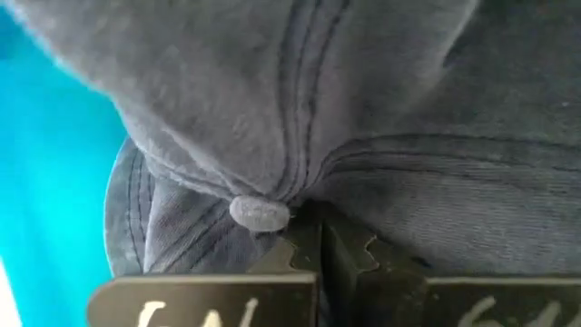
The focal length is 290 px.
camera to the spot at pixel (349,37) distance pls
3.4 inches

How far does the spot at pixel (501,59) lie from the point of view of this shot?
3.3 inches

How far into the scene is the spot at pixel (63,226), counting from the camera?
5.7 inches

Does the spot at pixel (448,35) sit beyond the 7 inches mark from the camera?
no

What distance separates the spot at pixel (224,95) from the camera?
3.5 inches

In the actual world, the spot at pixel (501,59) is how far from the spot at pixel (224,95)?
3.2 inches

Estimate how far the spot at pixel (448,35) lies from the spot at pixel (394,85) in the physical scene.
0.8 inches

